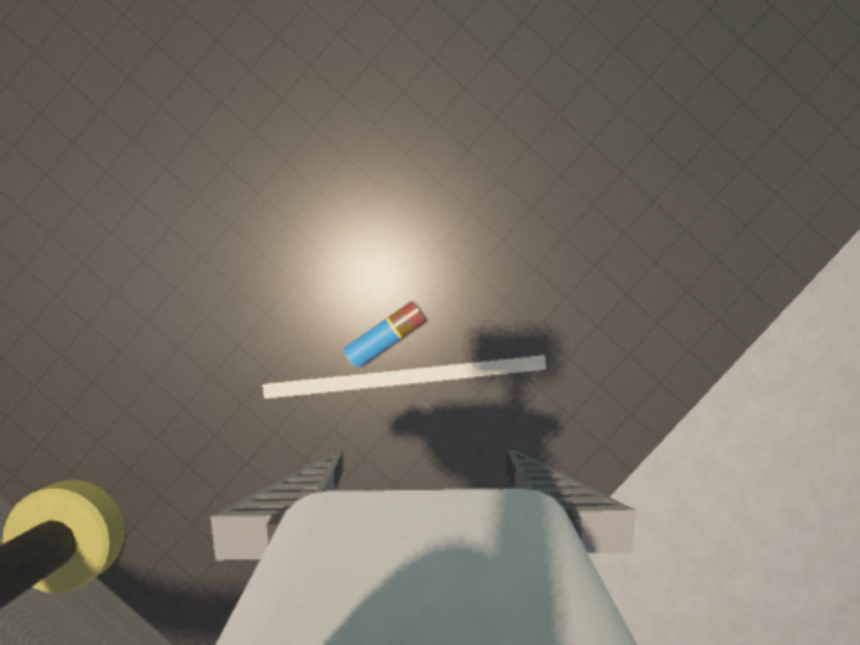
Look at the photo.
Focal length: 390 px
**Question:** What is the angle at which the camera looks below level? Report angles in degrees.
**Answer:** 88

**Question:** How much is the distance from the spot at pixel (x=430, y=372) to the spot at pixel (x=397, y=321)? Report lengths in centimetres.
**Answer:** 5.4

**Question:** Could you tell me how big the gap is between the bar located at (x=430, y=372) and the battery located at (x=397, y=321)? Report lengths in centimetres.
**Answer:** 0.8

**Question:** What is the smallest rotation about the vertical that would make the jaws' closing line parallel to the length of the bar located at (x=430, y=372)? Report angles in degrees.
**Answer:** 6

